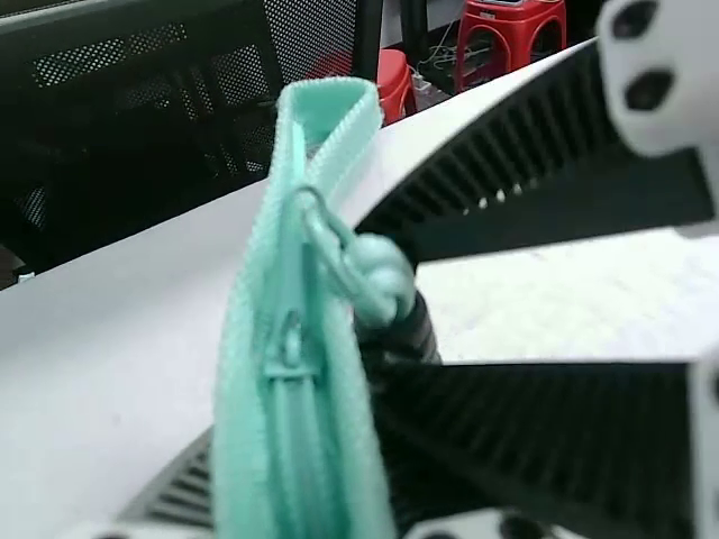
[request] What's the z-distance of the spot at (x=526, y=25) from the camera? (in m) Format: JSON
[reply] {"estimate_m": 1.619}
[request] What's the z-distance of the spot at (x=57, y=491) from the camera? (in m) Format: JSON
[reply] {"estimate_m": 0.284}
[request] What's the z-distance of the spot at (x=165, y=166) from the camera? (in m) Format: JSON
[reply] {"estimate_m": 0.515}
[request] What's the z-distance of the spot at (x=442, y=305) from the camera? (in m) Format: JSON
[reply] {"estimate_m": 0.337}
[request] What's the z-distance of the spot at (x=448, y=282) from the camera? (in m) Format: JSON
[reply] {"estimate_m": 0.350}
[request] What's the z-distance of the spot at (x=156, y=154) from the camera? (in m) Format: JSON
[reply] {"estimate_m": 0.501}
